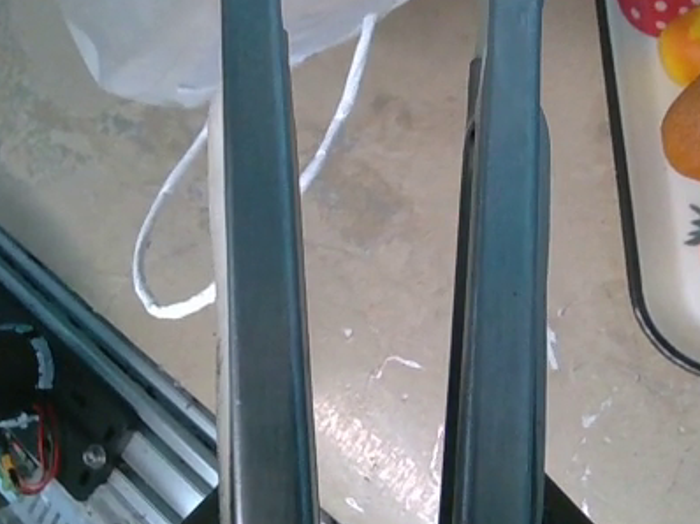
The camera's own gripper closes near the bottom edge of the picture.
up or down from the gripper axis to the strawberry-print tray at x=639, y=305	down
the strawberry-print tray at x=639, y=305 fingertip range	253 mm
